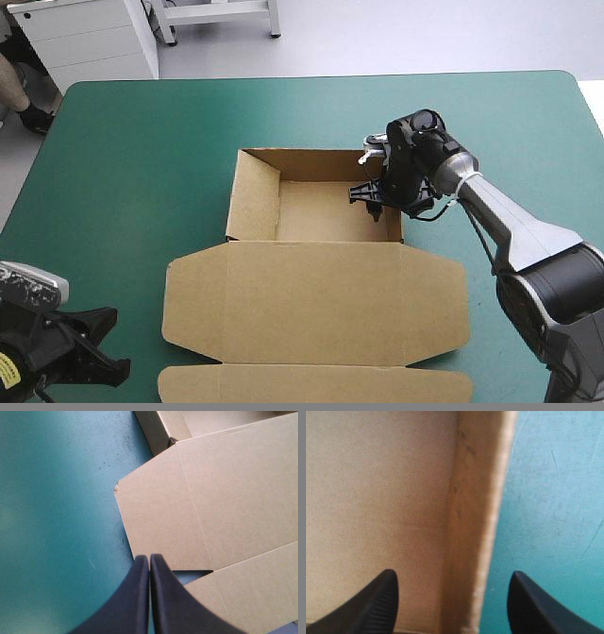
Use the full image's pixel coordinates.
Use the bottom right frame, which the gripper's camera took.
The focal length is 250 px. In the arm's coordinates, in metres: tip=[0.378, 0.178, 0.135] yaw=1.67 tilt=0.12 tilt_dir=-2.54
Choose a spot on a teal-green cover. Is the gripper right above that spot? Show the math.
Teal-green cover: at (559, 487)
Going straight down, the gripper lands at: (455, 559)
Gap right in the image ≈ 0.062 m
Gap up in the image ≈ 0.044 m
Image right, in the arm's axes = (cos(yaw), sin(yaw)) = (cos(1.67), sin(1.67)) = (-0.099, 0.995)
Image up, in the arm's axes = (-sin(yaw), cos(yaw)) = (-0.995, -0.099)
Move = gap right * image right + gap up * image up = 0.062 * (-0.099, 0.995) + 0.044 * (-0.995, -0.099) = (-0.050, 0.057) m
New position = tip + move = (0.378, 0.178) + (-0.050, 0.057) = (0.328, 0.235) m
Length of the move = sqrt((-0.050)^2 + 0.057^2) = 0.076 m
Lined up (within 0.02 m)? 0.076 >= 0.02, so no
